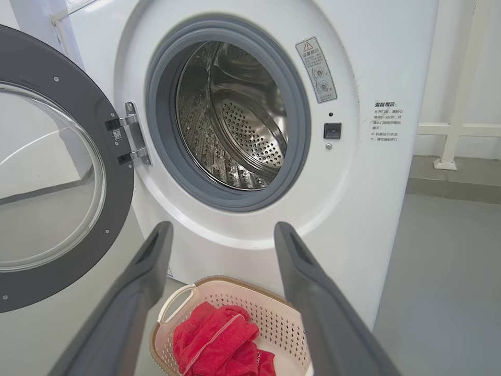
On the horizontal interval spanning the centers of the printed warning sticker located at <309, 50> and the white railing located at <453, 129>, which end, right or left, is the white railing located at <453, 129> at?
Right
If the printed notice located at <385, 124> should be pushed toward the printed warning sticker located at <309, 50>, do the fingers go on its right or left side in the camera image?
Right
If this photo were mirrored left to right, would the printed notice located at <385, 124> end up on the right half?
No
